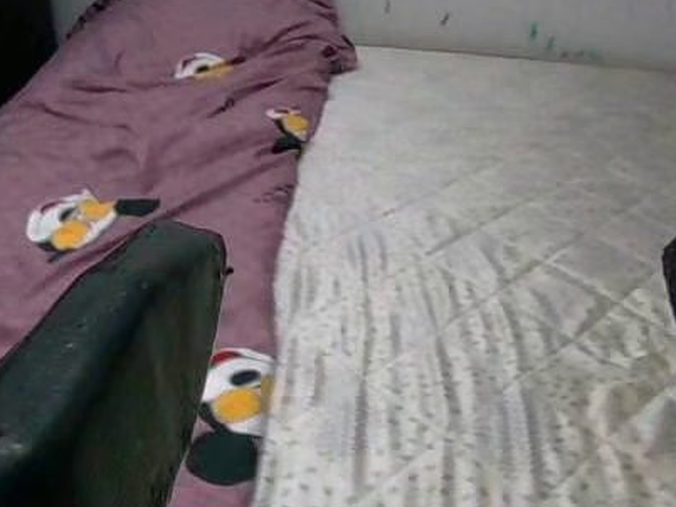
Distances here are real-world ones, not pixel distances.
> Measure the straight-line distance from point (421, 98) to point (187, 272). No need to be exact.
1.08 m
> From this vantage point, how far off is point (643, 143)? No need to be exact.
1.03 m
> Which is the more distant of point (421, 98) and point (187, 272)?
point (421, 98)
> Work out how far point (614, 274) is from point (643, 143). No need to be exact.
0.39 m
